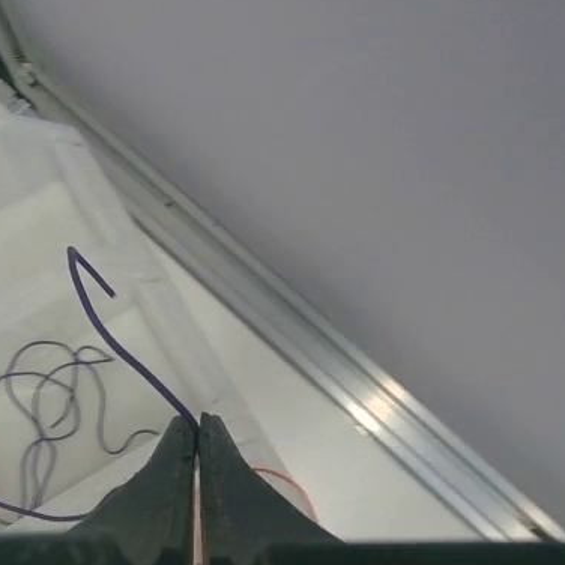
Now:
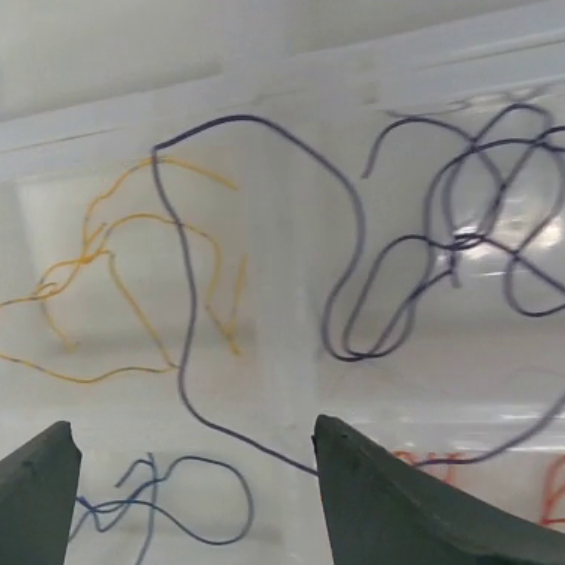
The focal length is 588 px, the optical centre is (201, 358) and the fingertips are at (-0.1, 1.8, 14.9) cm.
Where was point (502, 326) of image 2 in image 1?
[103, 464]
